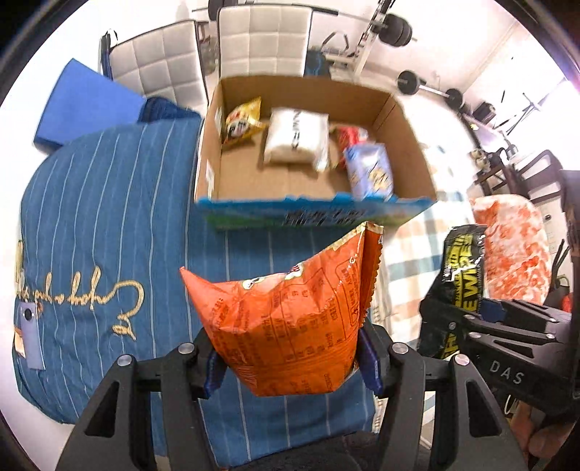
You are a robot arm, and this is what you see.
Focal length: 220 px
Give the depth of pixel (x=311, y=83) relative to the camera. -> 32.4 centimetres
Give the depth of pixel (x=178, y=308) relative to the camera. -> 29.2 centimetres
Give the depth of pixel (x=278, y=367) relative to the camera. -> 8.0 centimetres
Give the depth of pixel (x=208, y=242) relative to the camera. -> 32.6 centimetres
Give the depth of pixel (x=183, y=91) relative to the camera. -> 67.9 centimetres
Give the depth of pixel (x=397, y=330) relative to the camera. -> 33.3 centimetres
